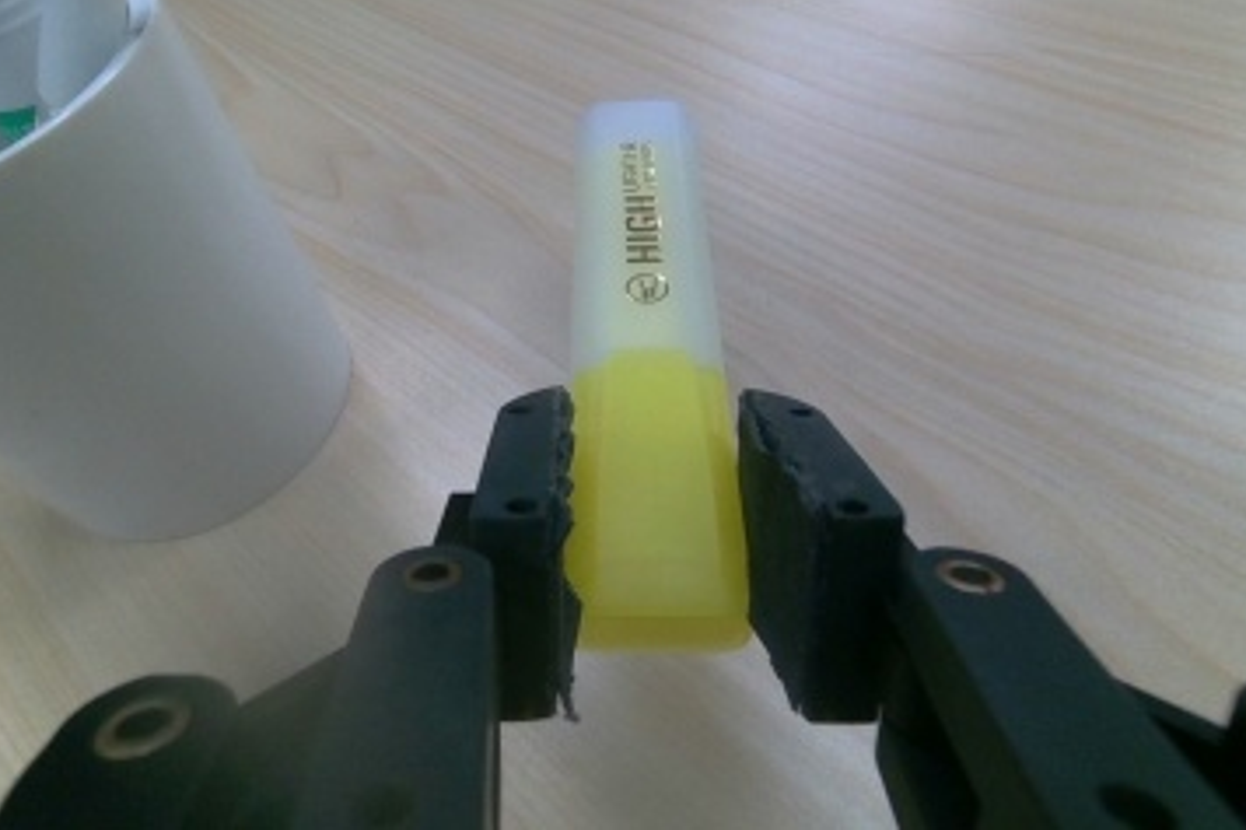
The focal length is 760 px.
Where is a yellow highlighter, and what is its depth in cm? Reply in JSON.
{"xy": [656, 555], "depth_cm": 9.1}
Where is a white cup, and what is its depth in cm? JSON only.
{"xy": [89, 320], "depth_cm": 12.9}
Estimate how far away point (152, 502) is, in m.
0.167
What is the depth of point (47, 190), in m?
0.112
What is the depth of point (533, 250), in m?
0.220
